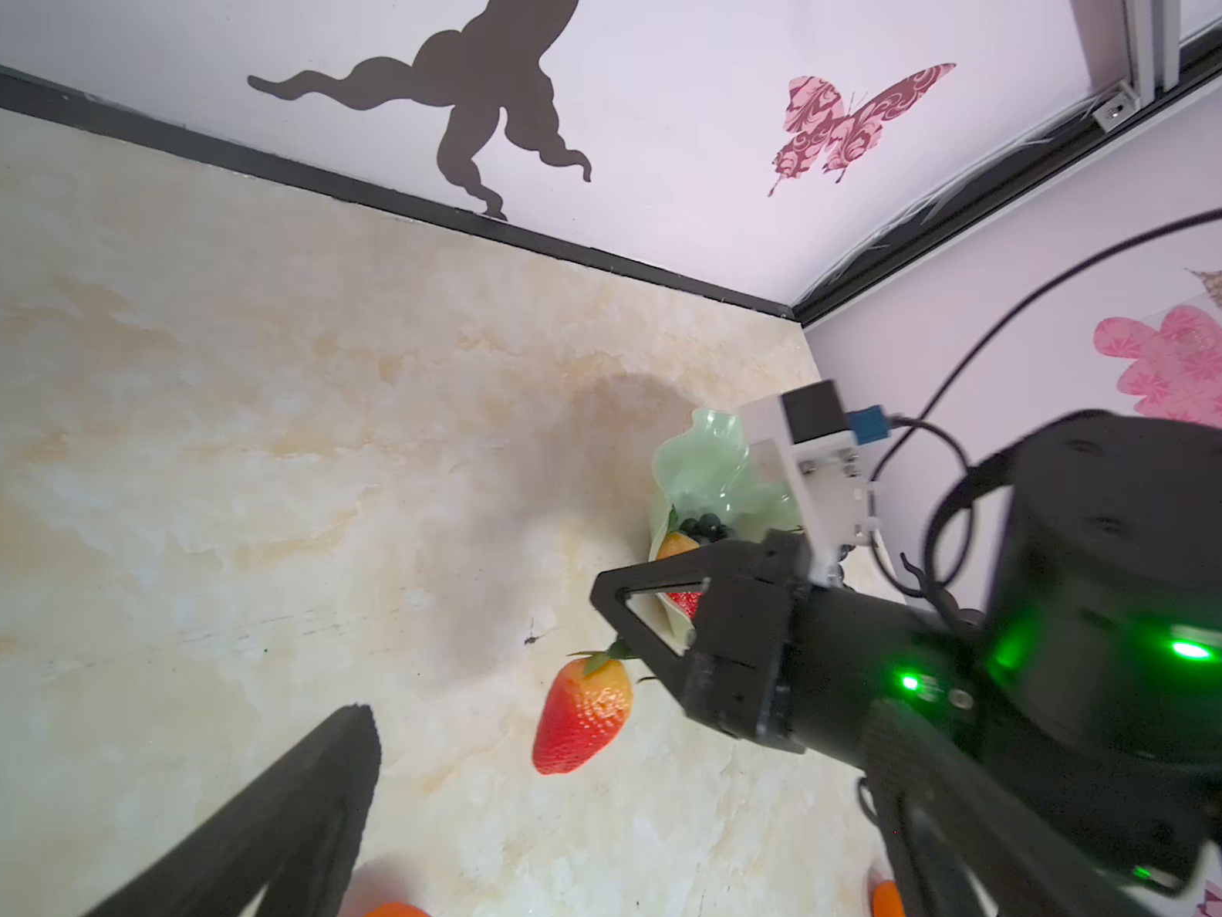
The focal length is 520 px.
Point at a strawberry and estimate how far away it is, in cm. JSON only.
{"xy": [590, 696], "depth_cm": 22.8}
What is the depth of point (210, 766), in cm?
21.5
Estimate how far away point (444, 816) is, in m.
0.263
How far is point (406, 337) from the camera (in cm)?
34.5
